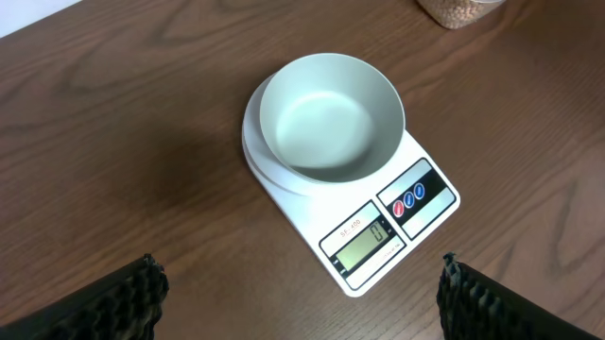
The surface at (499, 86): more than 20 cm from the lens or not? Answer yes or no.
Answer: yes
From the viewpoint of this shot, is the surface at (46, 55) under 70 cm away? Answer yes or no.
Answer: yes
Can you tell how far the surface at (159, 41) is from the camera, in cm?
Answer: 35.9 cm
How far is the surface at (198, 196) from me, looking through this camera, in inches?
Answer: 12.1 in
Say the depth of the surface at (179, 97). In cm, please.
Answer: 33.9 cm
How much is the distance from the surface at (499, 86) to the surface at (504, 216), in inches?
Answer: 6.4 in
